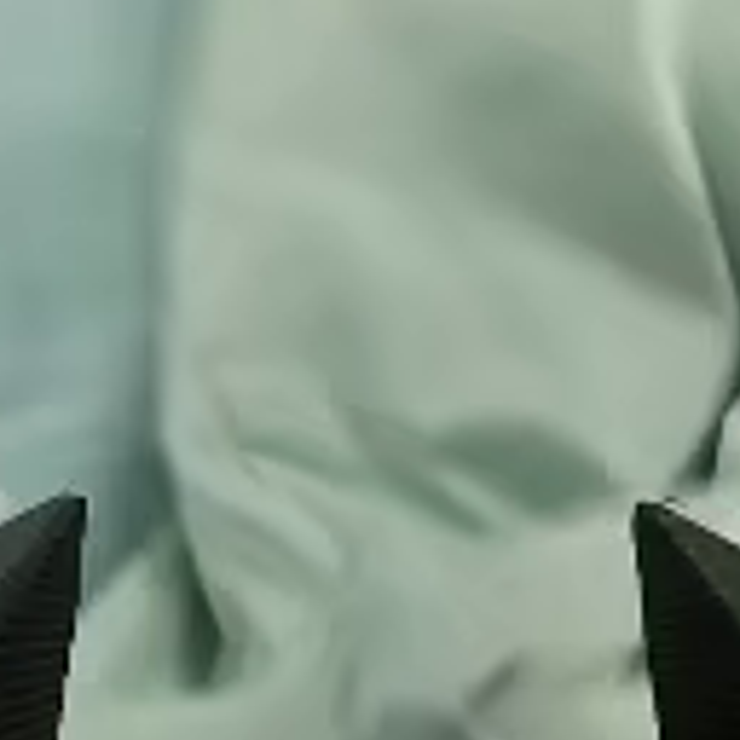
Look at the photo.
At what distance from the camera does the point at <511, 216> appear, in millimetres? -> 348 mm
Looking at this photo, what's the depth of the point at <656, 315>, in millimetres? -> 375 mm
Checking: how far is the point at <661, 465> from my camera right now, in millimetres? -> 384 mm
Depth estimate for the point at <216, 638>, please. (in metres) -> 0.332 m
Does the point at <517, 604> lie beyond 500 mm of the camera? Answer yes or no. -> no
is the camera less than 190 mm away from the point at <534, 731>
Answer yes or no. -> no
